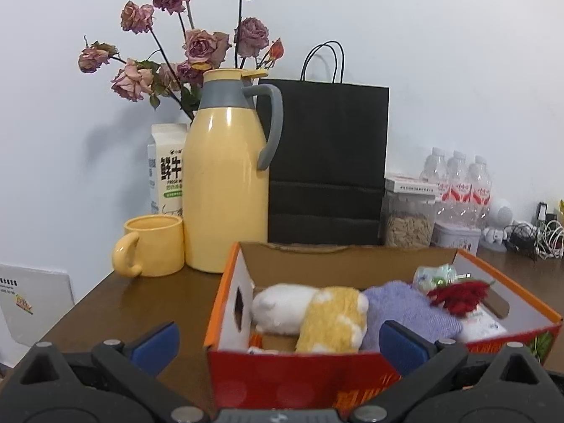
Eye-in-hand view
Is the tall yellow thermos jug too wide to fit in the gripper, which opens to 20 centimeters?
Options: Yes | No
No
Toward the black paper bag seen at (x=327, y=169), how far does the yellow mug seen at (x=150, y=248) need to go in each camera direction: left/right, up/down, forward/back?
Options: 28 centimeters right, then 15 centimeters up, then 14 centimeters forward | 28 centimeters left, then 15 centimeters down, then 14 centimeters forward | 28 centimeters left, then 15 centimeters up, then 14 centimeters forward | 28 centimeters right, then 15 centimeters down, then 14 centimeters forward
28 centimeters right, then 15 centimeters up, then 14 centimeters forward
hey, in this photo is the cardboard box seen at (x=285, y=379) on the left or right side of the yellow mug?
Options: right | left
right
Seen from the wrist camera, is moving the black paper bag seen at (x=327, y=169) toward the tall yellow thermos jug a move to the right or to the left?
Options: right | left
left
With respect to the picture, does the cardboard box seen at (x=285, y=379) head down or up to reach the tall yellow thermos jug?
Options: up | down
up
To reach the cardboard box seen at (x=285, y=379), which is stationary, would the tall yellow thermos jug move closer to the camera or farther from the camera?
Options: farther | closer
closer
